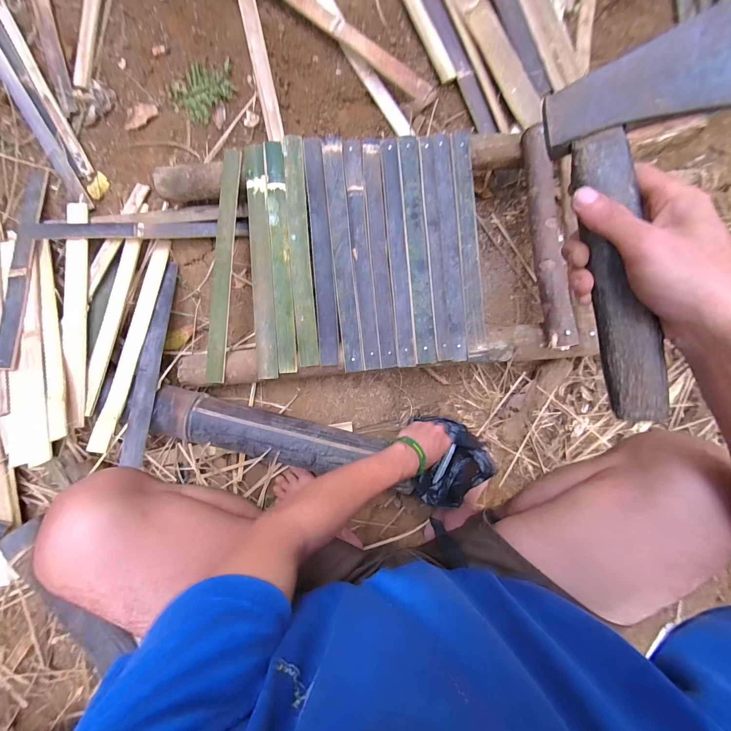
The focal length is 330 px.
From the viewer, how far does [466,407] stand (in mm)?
697

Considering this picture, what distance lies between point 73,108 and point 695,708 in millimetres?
1112

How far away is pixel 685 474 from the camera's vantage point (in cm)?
29.1

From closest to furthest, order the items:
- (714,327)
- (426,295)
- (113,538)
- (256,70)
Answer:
1. (714,327)
2. (113,538)
3. (426,295)
4. (256,70)

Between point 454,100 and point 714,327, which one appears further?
point 454,100

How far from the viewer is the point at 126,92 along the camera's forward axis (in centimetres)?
64.6

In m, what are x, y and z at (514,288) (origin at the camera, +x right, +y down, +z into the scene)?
(0.318, -0.163, 0.697)

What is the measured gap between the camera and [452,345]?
1.911 ft

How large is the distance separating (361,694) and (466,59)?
969 mm

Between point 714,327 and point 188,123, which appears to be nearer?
point 714,327

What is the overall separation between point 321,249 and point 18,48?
70.5cm

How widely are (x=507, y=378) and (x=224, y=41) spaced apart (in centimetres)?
88.3

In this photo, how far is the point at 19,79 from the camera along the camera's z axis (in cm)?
62.1

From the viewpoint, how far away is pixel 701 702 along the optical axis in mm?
175

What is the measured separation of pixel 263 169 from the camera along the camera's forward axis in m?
0.581

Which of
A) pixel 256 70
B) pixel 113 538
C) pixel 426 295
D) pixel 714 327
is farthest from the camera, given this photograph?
pixel 256 70

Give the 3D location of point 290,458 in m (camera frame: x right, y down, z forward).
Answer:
(-0.134, 0.168, 0.588)

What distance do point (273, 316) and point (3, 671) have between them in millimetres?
887

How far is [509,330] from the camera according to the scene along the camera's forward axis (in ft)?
1.955

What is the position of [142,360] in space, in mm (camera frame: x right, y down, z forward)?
(-396, -8, 580)

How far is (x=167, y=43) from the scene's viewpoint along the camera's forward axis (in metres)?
0.639

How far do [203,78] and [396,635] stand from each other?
933mm
